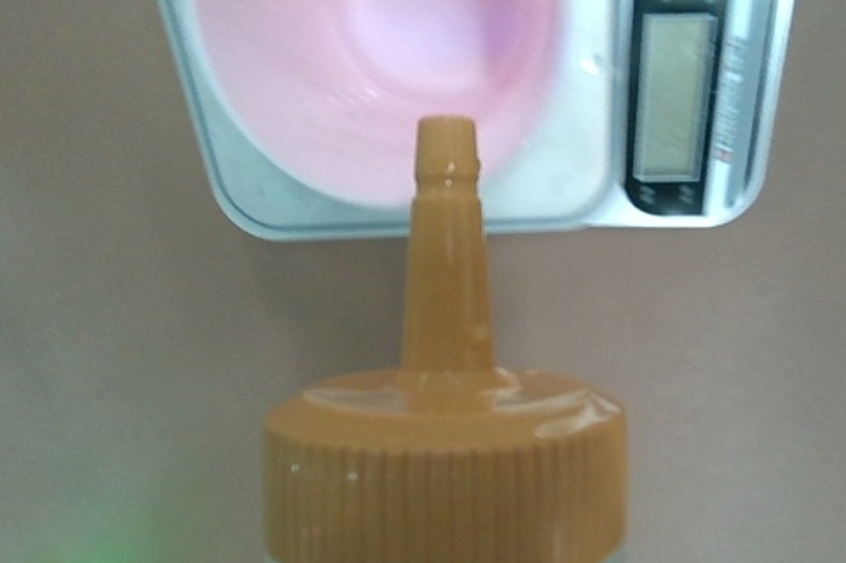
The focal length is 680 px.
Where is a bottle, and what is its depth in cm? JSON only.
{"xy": [447, 490], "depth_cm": 8.0}
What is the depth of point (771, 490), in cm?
34.7
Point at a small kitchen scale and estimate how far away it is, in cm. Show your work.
Position in the image: (613, 63)
Opposite edges: (185, 88), (778, 88)
Span in pixels = 778 − 185 = 593 px
True span ≈ 19.9 cm
Depth = focal length × true span / span in pixels = 680 × 19.9 / 593 = 22.8 cm
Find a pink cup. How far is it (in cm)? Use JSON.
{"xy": [334, 40], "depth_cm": 20.2}
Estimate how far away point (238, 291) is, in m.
0.304
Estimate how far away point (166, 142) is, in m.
0.270
